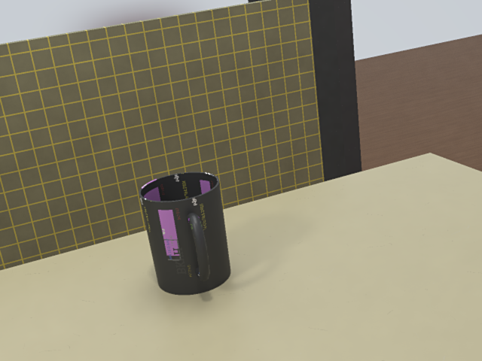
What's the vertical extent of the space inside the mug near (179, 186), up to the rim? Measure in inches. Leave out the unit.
3.7
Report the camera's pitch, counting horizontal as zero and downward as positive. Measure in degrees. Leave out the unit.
20
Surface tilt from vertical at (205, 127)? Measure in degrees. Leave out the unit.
0
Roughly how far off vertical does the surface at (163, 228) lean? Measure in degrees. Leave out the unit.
1
